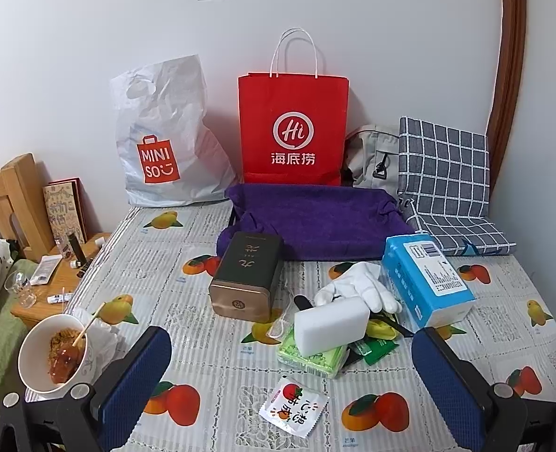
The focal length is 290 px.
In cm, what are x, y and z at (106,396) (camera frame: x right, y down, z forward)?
(-4.9, 4.6, 6.0)

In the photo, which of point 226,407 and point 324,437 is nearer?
point 324,437

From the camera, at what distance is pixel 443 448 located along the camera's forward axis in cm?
21.5

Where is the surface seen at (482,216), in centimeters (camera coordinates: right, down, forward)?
(50.9, -3.3, 59.2)

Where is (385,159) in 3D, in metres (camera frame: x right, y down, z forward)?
(0.247, -0.157, 0.622)

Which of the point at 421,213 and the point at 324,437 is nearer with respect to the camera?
the point at 324,437

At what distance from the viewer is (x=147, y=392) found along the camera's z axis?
79 mm

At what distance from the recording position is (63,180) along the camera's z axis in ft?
2.471

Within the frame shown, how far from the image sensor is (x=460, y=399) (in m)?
0.062

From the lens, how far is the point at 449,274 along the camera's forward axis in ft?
1.231

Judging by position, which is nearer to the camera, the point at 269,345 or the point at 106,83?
the point at 269,345

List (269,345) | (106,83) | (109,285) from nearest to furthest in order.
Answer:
(269,345) → (109,285) → (106,83)

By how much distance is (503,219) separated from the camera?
675mm

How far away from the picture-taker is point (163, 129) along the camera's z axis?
0.498m

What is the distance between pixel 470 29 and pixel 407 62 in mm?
243

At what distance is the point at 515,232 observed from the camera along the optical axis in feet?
2.019

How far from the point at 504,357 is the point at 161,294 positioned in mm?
544

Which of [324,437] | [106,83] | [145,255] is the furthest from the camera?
[106,83]

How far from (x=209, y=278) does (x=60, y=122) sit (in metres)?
0.720

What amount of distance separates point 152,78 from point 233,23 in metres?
0.271

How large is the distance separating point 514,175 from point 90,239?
1.339 meters

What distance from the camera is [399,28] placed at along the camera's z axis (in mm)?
552

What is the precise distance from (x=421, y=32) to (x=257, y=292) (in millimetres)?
729
